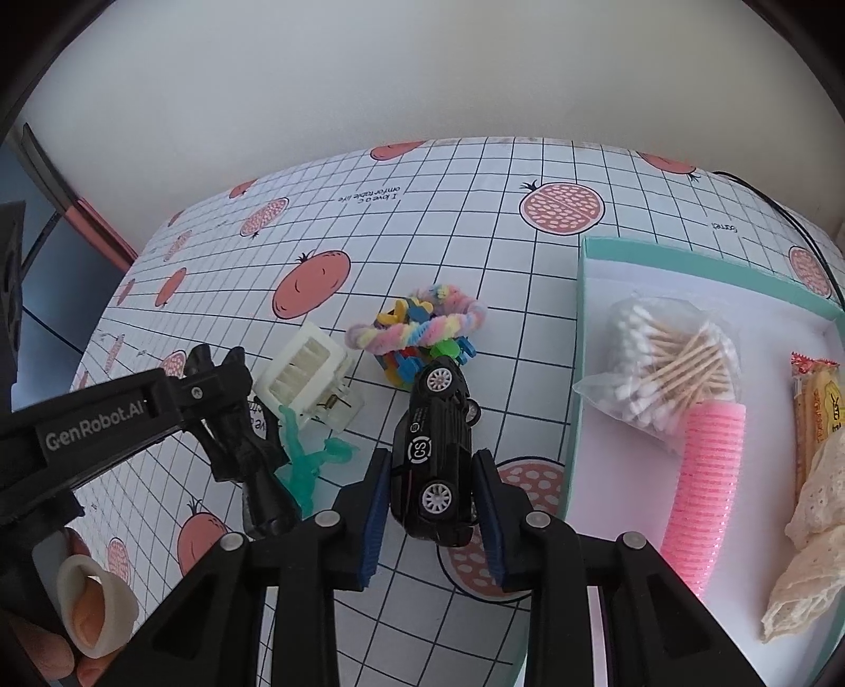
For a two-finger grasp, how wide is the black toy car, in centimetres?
about 2.8 cm
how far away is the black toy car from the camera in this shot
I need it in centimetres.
about 10.9 cm
